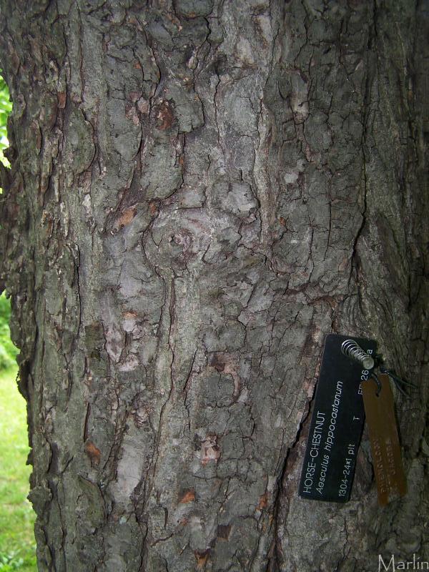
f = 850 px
Query: how far away is the black identification tag seen at <334, 424> from the camera in this shot
Report lengths in meters.
Result: 0.588 m
Query: Depth reading at the brass tag seen at <383, 440> in meters?
Result: 0.592 m
Query: what's the real distance the black identification tag seen at <334, 424> to the brass tag seen at <383, 440>
Report lengths in meters.
Result: 0.036 m
Query: Camera distance of the point at <214, 262> in meters?
Result: 0.566 m
Query: Guess how far the point at <56, 333> is from the lens. Report lengths in meters.
Result: 0.609 m
Query: what is distance between the point at <56, 333> and the point at <214, 262>
Report lengths in meters.
Result: 0.131 m
